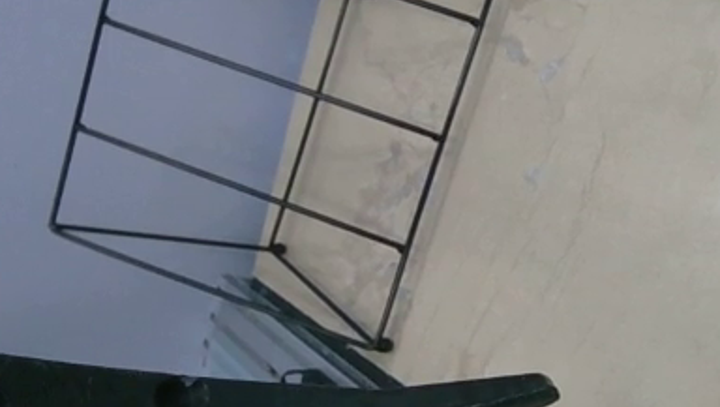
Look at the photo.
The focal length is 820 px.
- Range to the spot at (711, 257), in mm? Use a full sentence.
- In camera coordinates, the spot at (711, 257) has a depth of 415 mm.
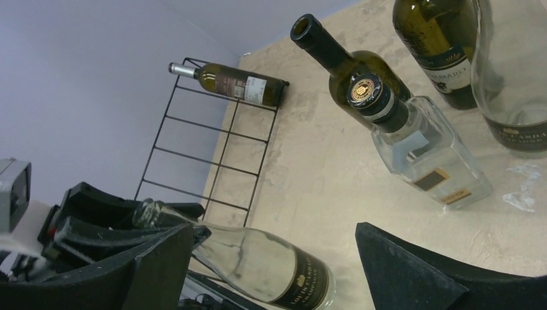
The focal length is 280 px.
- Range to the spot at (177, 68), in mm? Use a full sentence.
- In camera coordinates, the spot at (177, 68) has a depth of 714 mm.
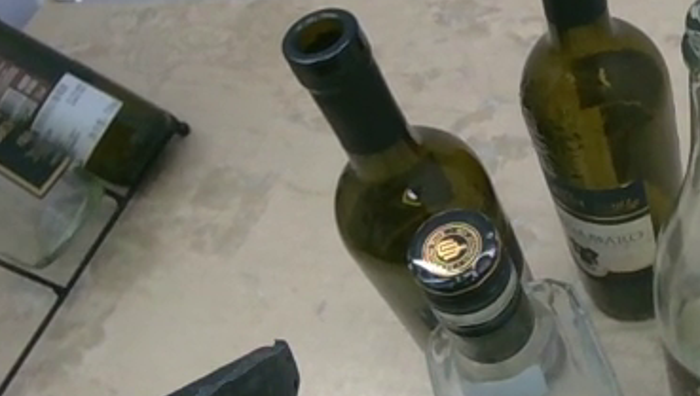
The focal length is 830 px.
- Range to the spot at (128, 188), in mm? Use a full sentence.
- In camera coordinates, the spot at (128, 188) has a depth of 724 mm.
